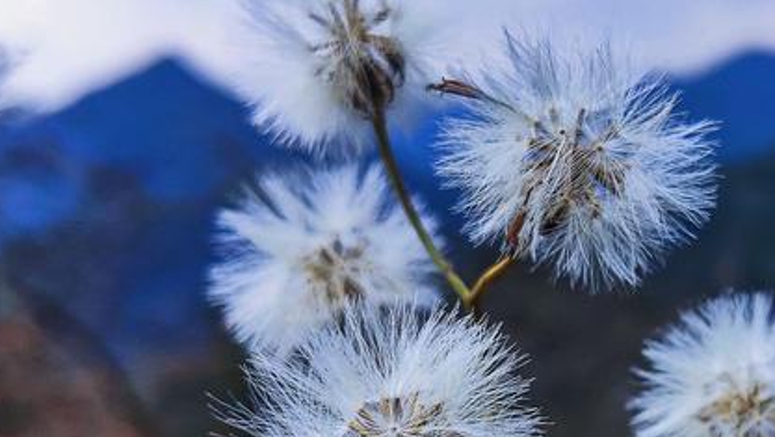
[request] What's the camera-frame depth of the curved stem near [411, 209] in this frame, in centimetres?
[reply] The depth is 12.4 centimetres.
